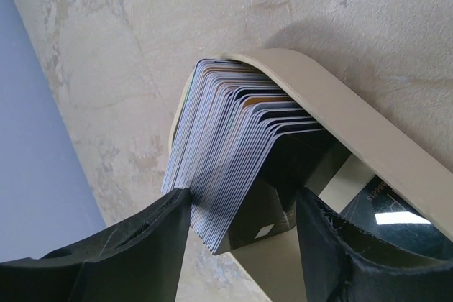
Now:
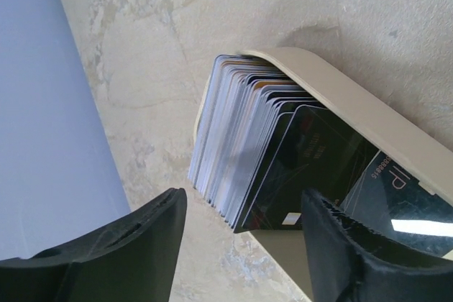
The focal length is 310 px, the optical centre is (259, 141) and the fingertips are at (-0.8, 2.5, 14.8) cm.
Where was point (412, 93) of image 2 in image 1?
[367, 65]
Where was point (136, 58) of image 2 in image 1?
[93, 55]
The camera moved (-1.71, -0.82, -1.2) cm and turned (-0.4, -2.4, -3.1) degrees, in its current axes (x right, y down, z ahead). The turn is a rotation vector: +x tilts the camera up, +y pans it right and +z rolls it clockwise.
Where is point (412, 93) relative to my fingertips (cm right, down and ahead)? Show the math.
In image 1: (367, 65)
Lens distortion: small
Without the rotation = (367, 65) rotated by (0.4, 2.4, 3.1) degrees = (386, 68)
Shift in x = 386 - 412 = -26 px
Pixels from centre = 386 - 259 = 127 px
Depth = (focal length * move right - pixels from centre * move ahead) / shift = (310 * (-1.71) - 127 * (-1.2)) / (-26) = (-530.1 - (-152.4)) / (-26) = -377.7 / (-26) = 14.5 cm
Right of the camera = (x - centre x) * depth / focal length = (412 - 259) * 14.5 / 310 = 7.2 cm
Down from the camera = (y - centre y) * depth / focal length = (93 - 141) * 14.5 / 310 = -2.2 cm
From the fingertips = (right, down, depth) - fingertips = (7.2, -2.2, 14.5) - (-0.8, 2.5, 14.8) = (8.0, -4.7, -0.3) cm
Between the fingers? no
